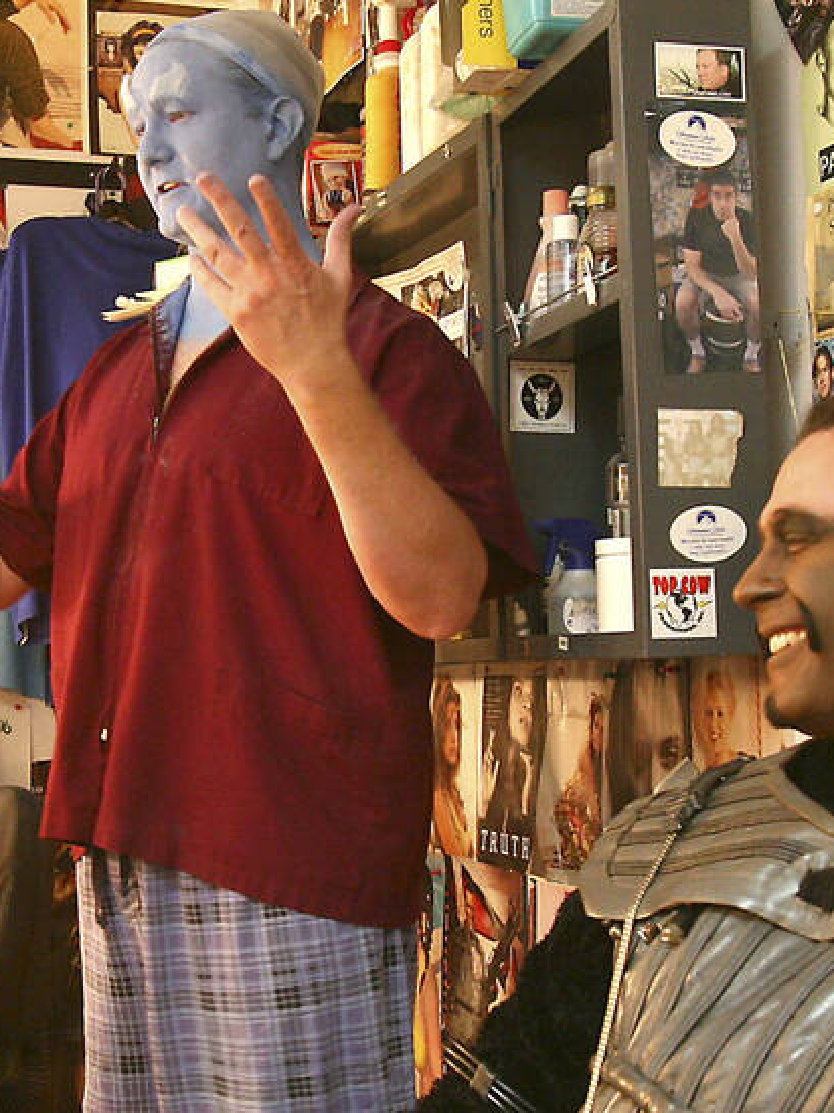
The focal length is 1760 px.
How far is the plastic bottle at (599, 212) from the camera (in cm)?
216.6
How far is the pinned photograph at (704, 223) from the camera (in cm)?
200.4
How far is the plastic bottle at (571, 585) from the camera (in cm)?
225.5
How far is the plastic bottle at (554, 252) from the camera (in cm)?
228.3
